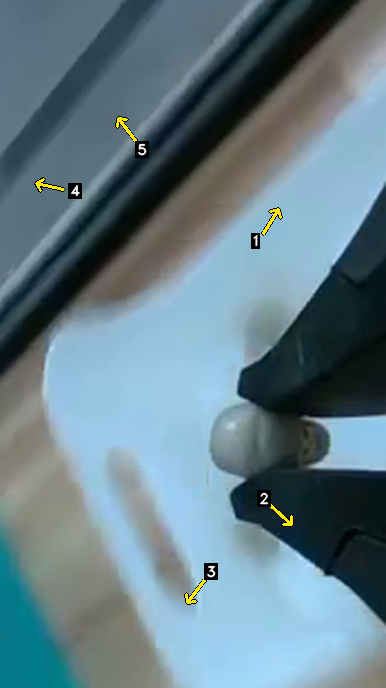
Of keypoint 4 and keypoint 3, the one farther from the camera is keypoint 4.
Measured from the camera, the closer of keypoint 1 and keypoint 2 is keypoint 2.
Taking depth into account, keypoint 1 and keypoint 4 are 156cm apart.
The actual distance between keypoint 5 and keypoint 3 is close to 150cm.
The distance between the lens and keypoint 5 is 161cm.
